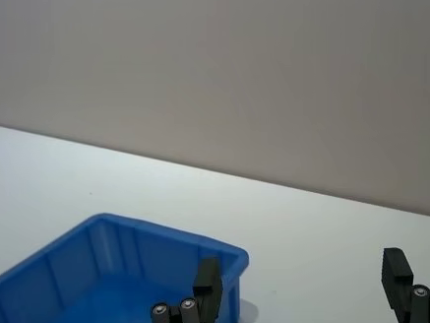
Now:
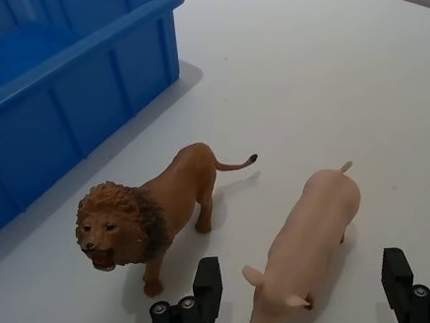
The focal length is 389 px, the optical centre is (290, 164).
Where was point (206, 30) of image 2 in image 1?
[252, 262]
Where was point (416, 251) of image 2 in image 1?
out of view
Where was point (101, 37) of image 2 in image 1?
hidden
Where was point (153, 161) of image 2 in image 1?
out of view
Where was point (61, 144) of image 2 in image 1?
out of view
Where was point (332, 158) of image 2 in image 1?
out of view
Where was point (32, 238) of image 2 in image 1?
out of view
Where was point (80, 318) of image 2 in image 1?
out of view
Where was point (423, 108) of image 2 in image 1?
out of view
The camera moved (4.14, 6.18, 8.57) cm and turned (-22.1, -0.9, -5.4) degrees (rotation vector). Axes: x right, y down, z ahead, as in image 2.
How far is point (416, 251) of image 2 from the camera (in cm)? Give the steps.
Match in image 1: out of view, so can't triangulate
Estimated depth ≈ 22.5 cm
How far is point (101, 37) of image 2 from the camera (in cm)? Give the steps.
Match in image 1: hidden, so can't triangulate
Estimated depth ≈ 22.0 cm
